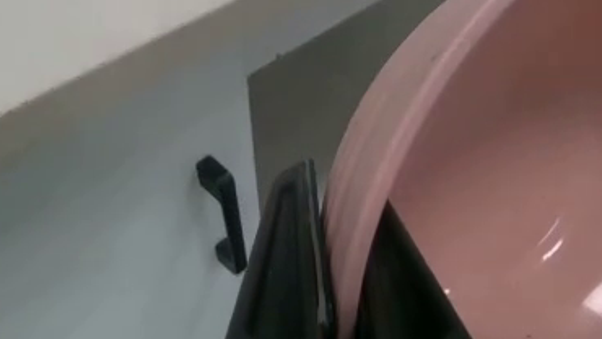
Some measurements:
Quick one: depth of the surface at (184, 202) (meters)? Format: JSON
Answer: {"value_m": 0.317}
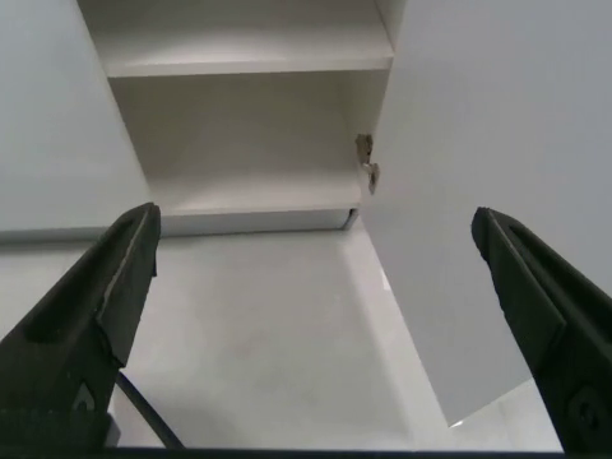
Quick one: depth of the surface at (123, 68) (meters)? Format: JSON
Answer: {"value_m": 0.531}
